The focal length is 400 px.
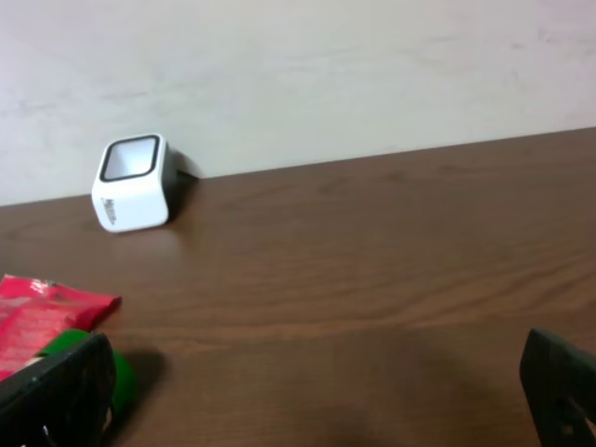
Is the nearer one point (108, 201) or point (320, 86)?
point (108, 201)

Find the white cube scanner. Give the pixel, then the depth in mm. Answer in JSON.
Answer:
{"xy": [132, 183], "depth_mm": 491}

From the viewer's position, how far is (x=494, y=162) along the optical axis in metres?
0.520

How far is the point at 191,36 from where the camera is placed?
0.523m

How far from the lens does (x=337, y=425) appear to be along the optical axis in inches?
9.96

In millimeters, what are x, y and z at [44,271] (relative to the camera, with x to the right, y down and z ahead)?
(-293, 55, 474)

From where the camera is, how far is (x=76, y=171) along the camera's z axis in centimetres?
63.1

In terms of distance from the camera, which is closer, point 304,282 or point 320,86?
point 304,282

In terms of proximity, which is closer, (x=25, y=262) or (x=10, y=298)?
(x=10, y=298)

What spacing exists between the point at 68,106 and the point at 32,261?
226 mm

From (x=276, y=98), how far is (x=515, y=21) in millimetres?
327

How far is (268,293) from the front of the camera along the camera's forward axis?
37.3 cm

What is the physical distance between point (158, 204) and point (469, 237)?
0.359 m

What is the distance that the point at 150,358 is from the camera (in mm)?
329

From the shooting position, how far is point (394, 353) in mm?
292

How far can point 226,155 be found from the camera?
1.999 feet

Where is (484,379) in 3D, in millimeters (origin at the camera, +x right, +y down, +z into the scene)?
(124, 103, 261)

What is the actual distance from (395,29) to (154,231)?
0.401 metres
